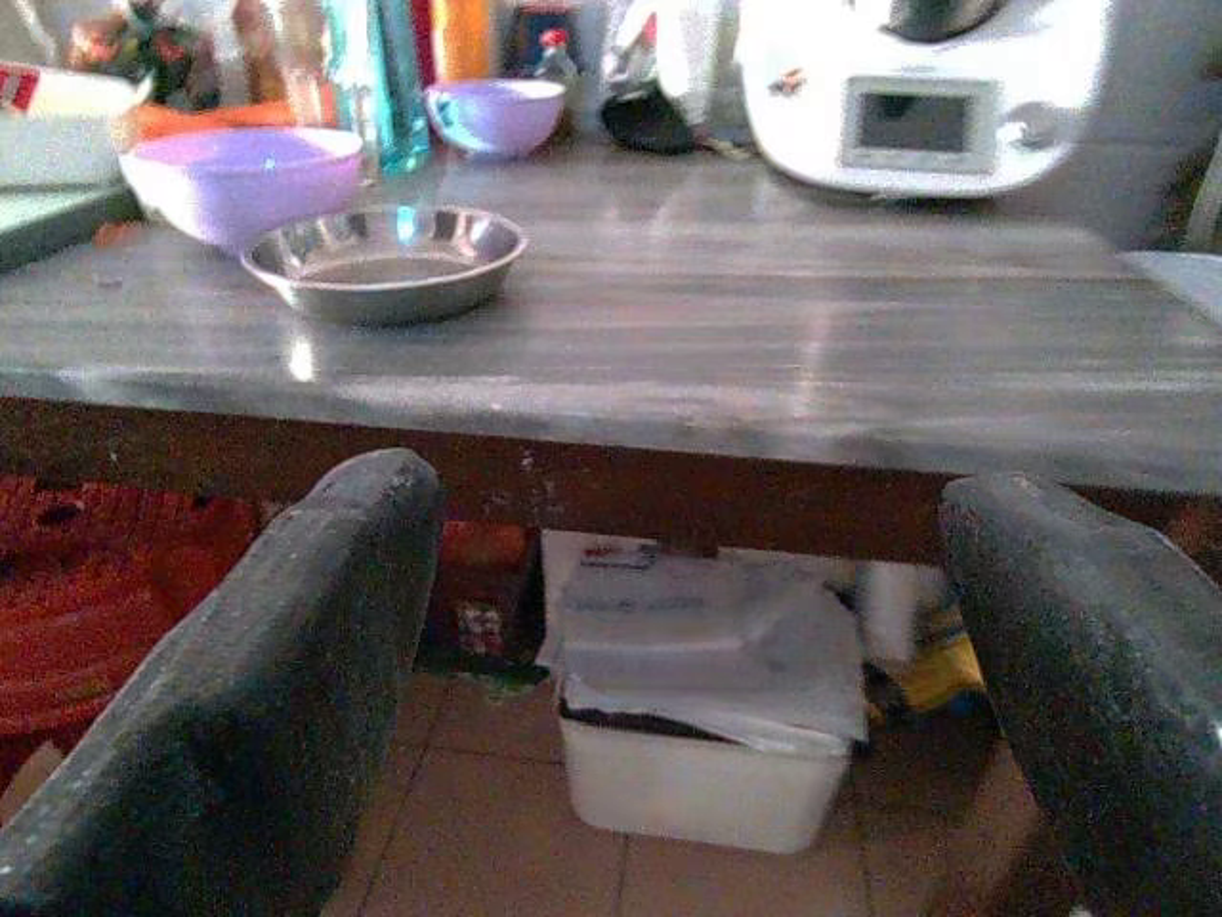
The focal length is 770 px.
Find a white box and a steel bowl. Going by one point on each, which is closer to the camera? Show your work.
White box: pixel (707, 791), depth ≈ 84.1 cm
Steel bowl: pixel (375, 266), depth ≈ 47.3 cm
Compare the depths: 47.3 < 84.1
Closer to the camera: steel bowl
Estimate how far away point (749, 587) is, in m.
0.904
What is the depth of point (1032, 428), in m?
0.325
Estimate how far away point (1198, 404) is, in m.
0.346
